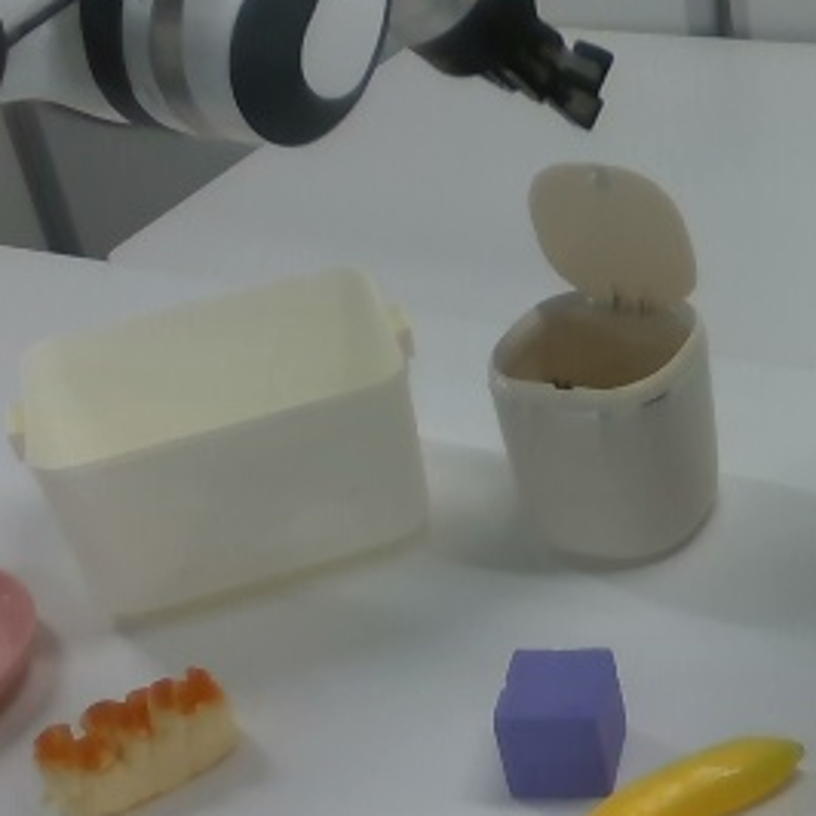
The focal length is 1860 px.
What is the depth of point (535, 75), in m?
1.045
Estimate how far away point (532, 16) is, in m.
0.999
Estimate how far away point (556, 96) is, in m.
1.075
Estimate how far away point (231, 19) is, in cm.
81.9
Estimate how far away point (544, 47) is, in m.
1.016
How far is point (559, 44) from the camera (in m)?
1.019
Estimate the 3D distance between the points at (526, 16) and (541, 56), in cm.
2.6
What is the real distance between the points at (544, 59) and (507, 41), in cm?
3.0
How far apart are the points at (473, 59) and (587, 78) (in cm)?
6.6
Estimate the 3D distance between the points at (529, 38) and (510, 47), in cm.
1.3
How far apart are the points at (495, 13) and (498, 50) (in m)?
0.023
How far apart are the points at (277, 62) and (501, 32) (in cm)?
18.5
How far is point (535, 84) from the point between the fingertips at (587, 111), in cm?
8.2
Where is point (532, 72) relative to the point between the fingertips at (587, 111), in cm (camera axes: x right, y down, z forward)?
-2.7, -0.6, -8.9
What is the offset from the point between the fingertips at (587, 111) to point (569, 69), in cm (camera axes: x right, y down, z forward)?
-0.6, -0.5, -10.4
